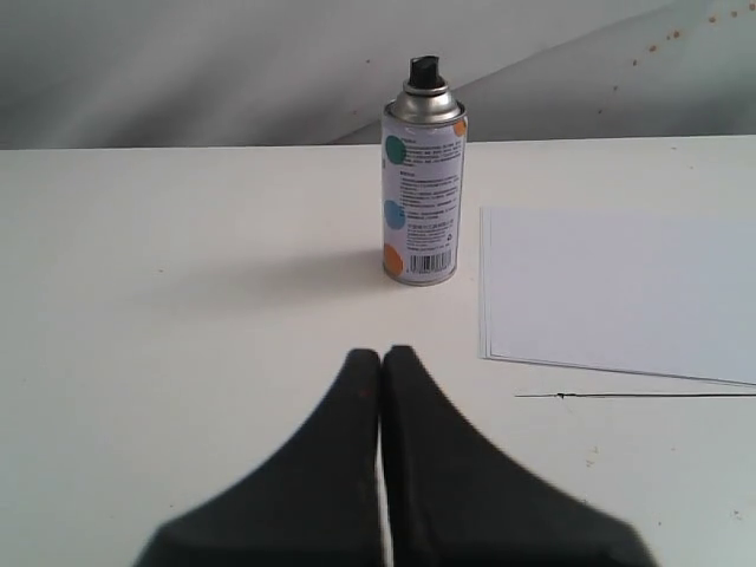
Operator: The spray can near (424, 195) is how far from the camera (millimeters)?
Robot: 409 millimeters, roughly.
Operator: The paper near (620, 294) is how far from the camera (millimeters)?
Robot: 442 millimeters, roughly.
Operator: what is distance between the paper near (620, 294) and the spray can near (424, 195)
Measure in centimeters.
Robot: Just about 17.0 centimeters.
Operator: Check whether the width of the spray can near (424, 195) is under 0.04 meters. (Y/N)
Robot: N.
